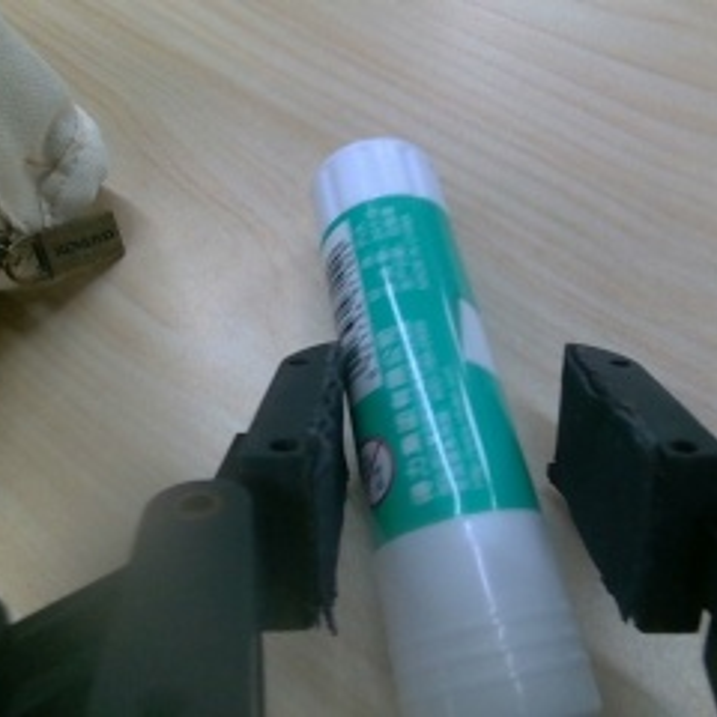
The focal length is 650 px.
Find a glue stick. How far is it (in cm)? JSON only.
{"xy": [488, 652], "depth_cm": 6.7}
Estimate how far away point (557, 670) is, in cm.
6.7
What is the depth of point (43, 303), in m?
0.137
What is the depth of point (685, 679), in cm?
10.0
